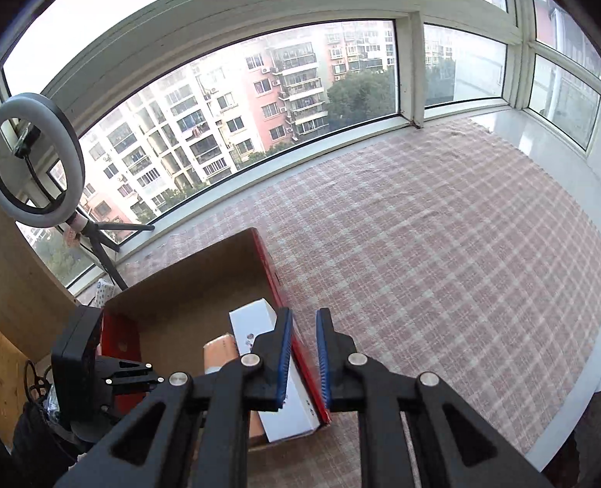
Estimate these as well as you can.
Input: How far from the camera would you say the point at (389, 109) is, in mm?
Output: 531 mm
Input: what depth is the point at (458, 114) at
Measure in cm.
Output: 57 cm
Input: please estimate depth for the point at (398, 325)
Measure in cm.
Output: 27 cm
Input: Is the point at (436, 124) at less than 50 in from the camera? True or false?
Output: true
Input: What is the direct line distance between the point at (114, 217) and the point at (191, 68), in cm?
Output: 37 cm
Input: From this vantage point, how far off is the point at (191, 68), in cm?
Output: 31 cm
